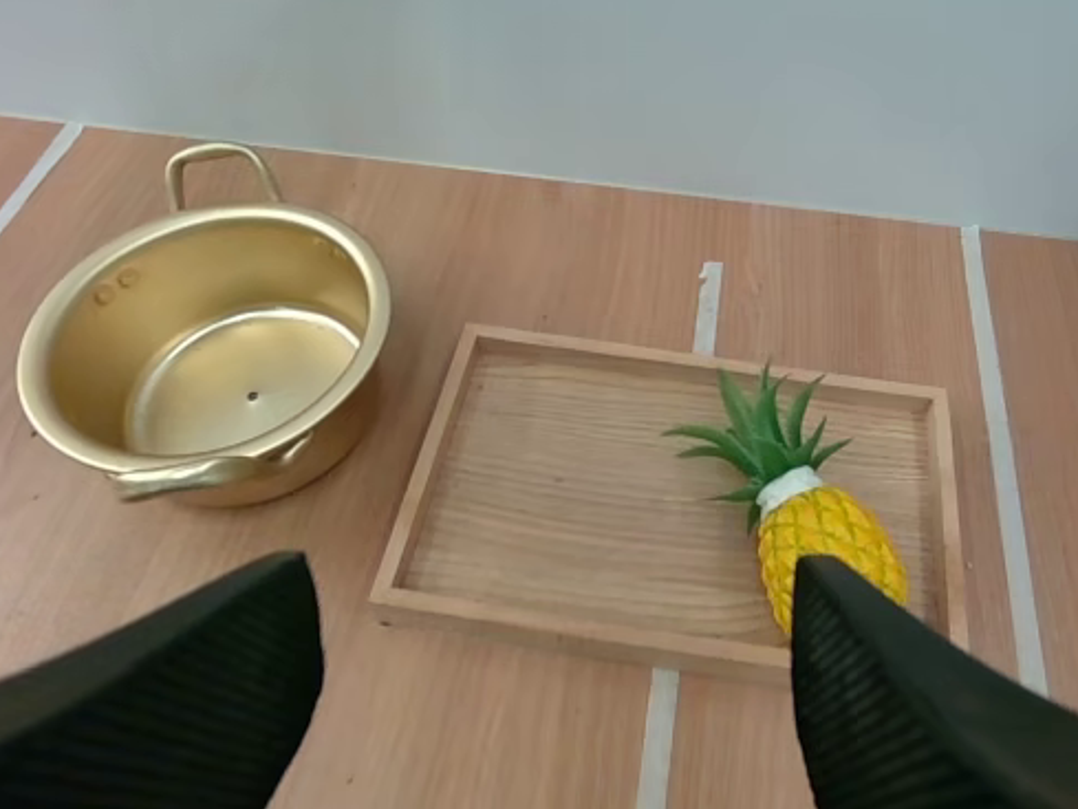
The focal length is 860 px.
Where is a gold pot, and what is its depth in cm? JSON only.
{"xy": [197, 362], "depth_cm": 45.3}
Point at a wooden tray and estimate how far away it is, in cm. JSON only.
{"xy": [554, 525], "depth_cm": 41.0}
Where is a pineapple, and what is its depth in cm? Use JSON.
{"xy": [805, 516], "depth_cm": 35.7}
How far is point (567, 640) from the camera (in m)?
0.368
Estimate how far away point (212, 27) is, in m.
0.506
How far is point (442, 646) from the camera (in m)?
0.381
